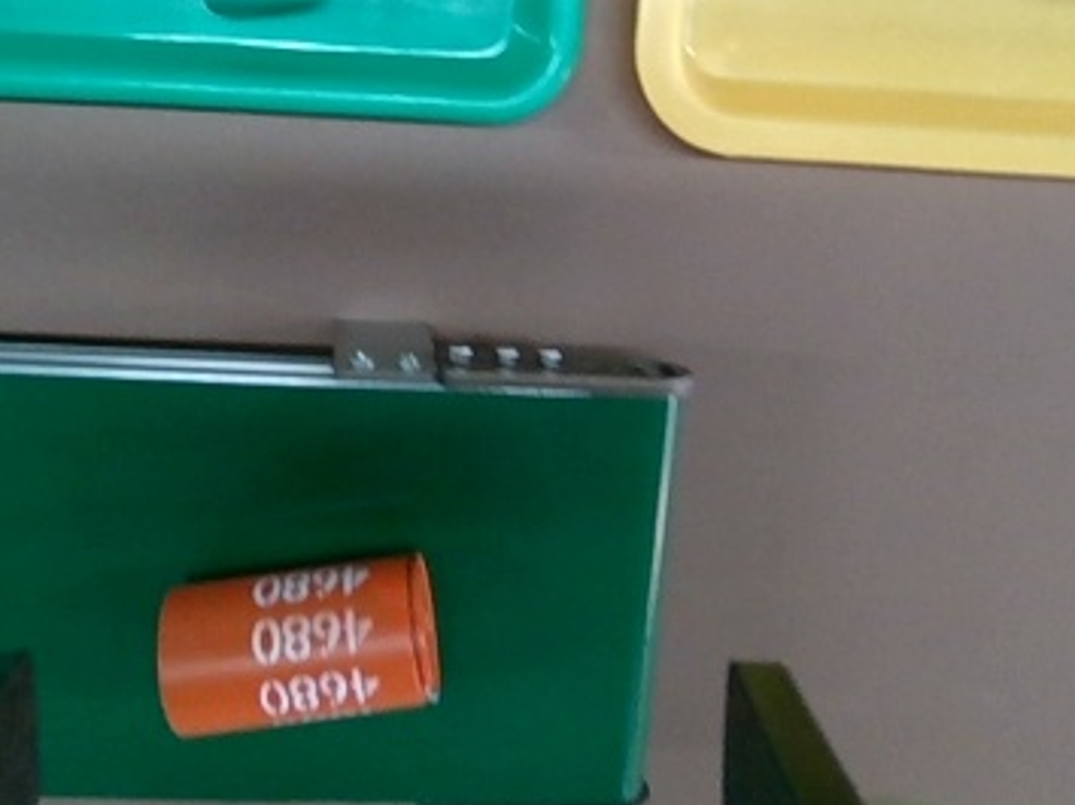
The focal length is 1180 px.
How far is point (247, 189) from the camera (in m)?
0.426
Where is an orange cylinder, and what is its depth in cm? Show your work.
Pixel: (302, 645)
Endpoints: (155, 666), (435, 626)
Size in pixels = sqrt((435 - 155)^2 + (666 - 626)^2) = 283 px
Physical size ≈ 8.7 cm
Distance from the camera = focal length * physical size / size in pixels = 1180 * 8.7 / 283 = 36.3 cm
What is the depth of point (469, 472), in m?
0.379
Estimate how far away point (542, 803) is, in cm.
40.4
